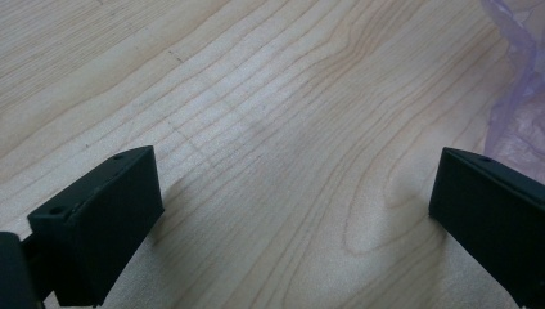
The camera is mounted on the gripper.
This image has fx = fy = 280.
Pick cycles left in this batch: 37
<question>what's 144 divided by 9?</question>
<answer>16</answer>
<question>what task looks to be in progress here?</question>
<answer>Unclear, nothing is being held</answer>
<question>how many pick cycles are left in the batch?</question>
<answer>37 pick cycles</answer>
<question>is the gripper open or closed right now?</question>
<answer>Open</answer>
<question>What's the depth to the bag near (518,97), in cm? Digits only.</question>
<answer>11.6</answer>
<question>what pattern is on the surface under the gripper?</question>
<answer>It has a wavy, light wood-grain pattern.</answer>
